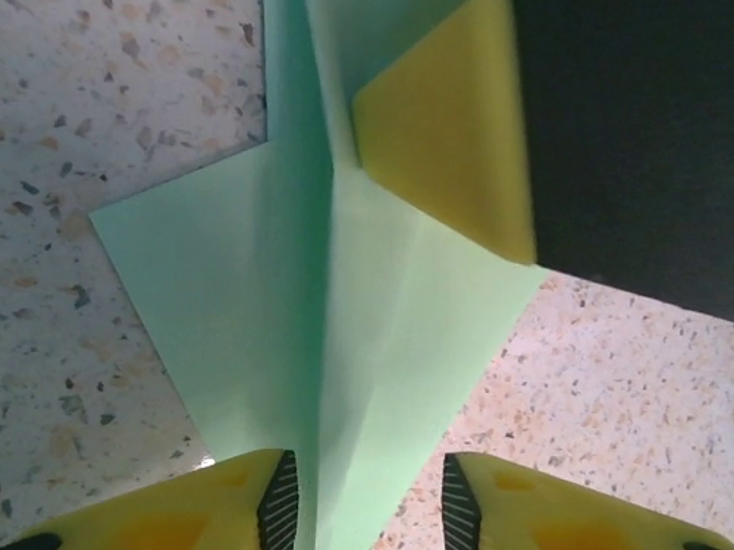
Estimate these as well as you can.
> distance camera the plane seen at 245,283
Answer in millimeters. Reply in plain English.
The plane seen at 245,283 lies at roughly 105 millimeters from the camera.
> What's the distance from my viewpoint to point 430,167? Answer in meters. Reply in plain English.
The camera sees point 430,167 at a depth of 0.084 meters.
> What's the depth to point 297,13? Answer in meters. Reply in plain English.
From the lens, point 297,13 is about 0.103 meters away.
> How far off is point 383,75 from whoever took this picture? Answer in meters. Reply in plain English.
From the viewpoint of this photo, point 383,75 is 0.088 meters away.
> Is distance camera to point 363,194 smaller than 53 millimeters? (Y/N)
N
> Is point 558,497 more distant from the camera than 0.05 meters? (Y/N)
Y
